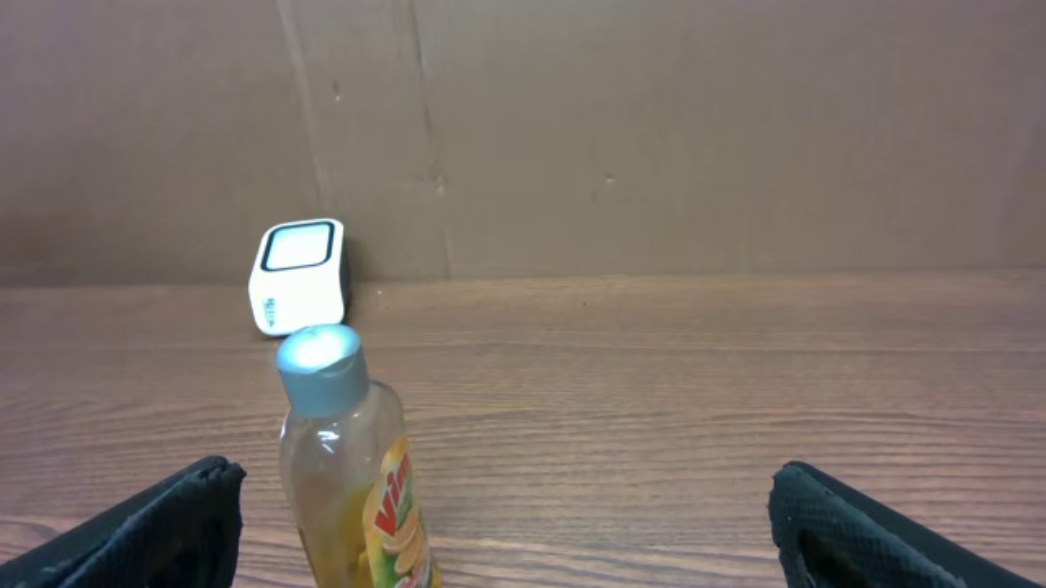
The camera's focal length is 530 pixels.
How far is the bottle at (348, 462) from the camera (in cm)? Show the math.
Real size ~ 4.9 cm
Opposite edges: (281, 478), (407, 449)
Apparent size = sqrt((407 - 281)**2 + (478 - 449)**2) = 129 px
Depth = focal length * real size / apparent size = 530 * 4.9 / 129 = 20.1 cm
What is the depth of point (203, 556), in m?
0.082
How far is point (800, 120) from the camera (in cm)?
53.6
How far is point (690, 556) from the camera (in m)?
0.288
